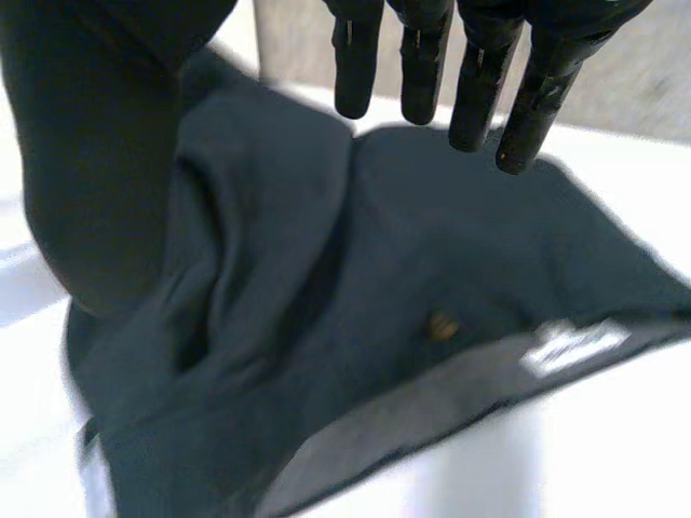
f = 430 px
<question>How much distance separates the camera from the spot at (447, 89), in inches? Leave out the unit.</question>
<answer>30.7</answer>
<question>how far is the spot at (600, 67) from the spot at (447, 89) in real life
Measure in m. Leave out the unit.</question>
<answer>0.244</answer>
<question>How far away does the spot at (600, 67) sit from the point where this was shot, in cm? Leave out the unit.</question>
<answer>63.4</answer>
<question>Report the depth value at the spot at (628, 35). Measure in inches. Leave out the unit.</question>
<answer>23.6</answer>
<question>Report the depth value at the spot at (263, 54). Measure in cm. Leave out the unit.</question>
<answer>98.6</answer>
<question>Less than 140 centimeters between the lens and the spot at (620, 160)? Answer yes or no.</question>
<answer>yes</answer>
